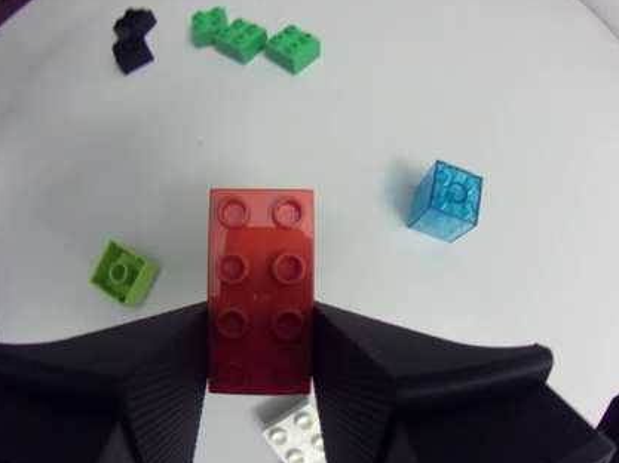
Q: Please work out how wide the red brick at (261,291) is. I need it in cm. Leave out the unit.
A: 3.1
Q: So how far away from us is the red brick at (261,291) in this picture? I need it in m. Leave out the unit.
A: 0.096
